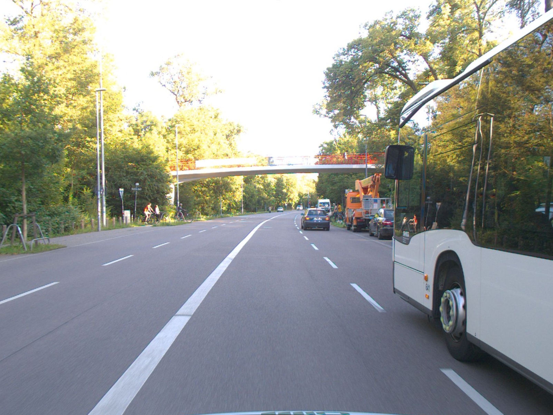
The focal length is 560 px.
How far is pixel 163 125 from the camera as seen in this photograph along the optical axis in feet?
252

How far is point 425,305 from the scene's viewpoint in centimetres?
686

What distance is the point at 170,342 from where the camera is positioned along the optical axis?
626cm

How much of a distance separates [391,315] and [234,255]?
972cm

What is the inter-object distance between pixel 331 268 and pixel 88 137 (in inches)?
1239

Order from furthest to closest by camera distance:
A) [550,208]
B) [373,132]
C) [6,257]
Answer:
[373,132] > [6,257] > [550,208]

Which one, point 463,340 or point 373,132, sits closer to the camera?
point 463,340

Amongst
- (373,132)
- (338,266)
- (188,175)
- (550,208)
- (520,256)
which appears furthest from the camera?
(188,175)

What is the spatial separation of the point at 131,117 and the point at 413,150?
72.6m

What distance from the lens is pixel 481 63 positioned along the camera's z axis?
5.29 m

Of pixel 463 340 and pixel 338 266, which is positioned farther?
pixel 338 266

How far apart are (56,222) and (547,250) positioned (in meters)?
29.9

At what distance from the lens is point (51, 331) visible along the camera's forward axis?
6717mm

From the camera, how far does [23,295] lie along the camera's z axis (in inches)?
372

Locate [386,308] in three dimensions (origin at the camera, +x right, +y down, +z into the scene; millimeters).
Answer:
(1699, 1476, 8599)

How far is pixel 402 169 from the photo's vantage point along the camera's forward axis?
25.2 feet

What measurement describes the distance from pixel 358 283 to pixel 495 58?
698cm

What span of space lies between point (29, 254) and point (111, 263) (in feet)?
14.7

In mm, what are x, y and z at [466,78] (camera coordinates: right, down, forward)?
(1918, -1244, 5631)

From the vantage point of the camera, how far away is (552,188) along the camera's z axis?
498 centimetres

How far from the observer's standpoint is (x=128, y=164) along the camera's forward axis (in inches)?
2287

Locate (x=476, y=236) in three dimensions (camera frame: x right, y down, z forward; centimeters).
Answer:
(187, 26, 522)

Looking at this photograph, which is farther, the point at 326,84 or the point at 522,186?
the point at 326,84
